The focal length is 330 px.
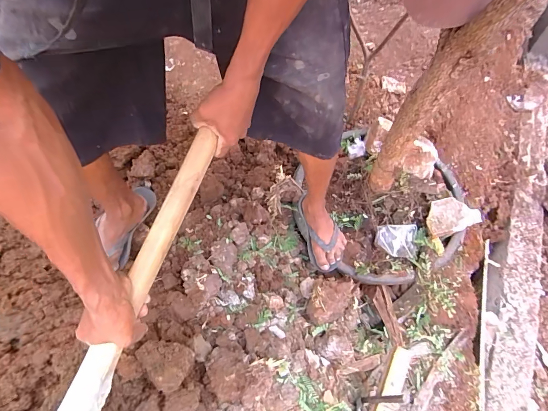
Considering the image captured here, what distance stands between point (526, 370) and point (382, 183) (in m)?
0.886

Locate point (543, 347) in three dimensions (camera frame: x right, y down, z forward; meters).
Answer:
(0.996, 0.528, 1.163)

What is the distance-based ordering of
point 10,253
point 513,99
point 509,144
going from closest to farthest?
point 10,253 → point 509,144 → point 513,99

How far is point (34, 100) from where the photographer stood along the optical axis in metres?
0.270

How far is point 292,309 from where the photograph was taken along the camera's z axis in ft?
2.771

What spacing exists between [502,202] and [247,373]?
1359 millimetres

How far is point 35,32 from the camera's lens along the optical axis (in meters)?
0.391

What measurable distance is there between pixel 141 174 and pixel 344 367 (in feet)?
2.402

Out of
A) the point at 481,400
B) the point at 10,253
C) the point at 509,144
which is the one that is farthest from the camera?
the point at 509,144

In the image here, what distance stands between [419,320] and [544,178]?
3.234 ft

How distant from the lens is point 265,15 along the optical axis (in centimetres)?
36.5

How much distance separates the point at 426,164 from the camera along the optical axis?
3.186 feet

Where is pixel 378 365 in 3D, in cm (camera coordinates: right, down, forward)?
(29.9, 45.9, 90.2)

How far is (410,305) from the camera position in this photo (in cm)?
107.1

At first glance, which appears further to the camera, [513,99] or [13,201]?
[513,99]

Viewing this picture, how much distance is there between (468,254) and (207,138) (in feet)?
3.723

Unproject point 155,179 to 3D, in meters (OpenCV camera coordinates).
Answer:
(-0.336, -0.071, 0.930)

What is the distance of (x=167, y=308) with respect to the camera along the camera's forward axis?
0.717m

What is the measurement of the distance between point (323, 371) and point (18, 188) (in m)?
0.728

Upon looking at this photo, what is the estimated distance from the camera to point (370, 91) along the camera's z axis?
1.257m

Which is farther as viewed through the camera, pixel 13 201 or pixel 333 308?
pixel 333 308

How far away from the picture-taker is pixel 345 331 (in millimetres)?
888

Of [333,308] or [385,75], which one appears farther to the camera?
[385,75]
